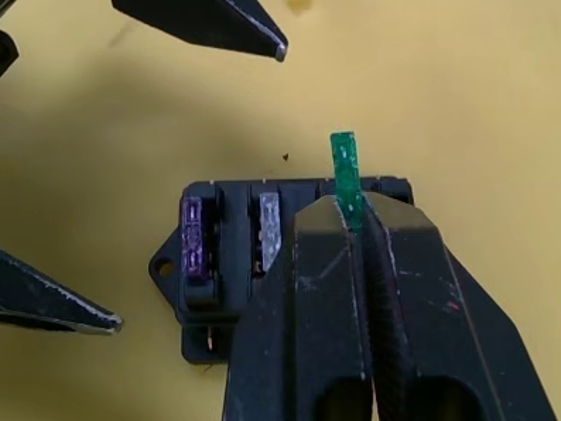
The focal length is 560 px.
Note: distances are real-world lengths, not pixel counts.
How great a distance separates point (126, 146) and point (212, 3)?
58 millimetres

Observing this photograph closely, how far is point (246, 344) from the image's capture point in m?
0.065

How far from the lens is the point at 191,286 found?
131 mm

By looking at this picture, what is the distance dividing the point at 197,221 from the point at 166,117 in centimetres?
5.5

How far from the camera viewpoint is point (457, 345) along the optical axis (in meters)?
0.062

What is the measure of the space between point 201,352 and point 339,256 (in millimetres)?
79

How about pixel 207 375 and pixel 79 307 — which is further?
pixel 207 375

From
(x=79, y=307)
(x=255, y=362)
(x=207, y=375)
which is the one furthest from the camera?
(x=207, y=375)

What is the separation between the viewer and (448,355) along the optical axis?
0.202 feet

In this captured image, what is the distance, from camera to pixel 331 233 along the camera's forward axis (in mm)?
77

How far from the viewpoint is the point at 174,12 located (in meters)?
0.143

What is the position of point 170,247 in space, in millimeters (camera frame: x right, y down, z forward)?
(-30, 10, 157)

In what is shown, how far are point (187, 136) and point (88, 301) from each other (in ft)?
0.255

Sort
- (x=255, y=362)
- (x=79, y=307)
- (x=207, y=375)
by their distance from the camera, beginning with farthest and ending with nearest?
(x=207, y=375) → (x=79, y=307) → (x=255, y=362)

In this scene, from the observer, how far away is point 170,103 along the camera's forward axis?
0.585ft

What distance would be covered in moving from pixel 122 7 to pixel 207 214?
0.064 meters

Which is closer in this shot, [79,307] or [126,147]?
[79,307]

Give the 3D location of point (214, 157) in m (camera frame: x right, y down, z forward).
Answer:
(-0.020, -0.016, 0.172)

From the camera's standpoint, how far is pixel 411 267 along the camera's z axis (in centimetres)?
7.2

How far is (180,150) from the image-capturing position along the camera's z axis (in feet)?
0.567

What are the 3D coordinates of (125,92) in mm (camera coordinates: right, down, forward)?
(-50, -38, 179)

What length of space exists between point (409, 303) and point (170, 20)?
110mm
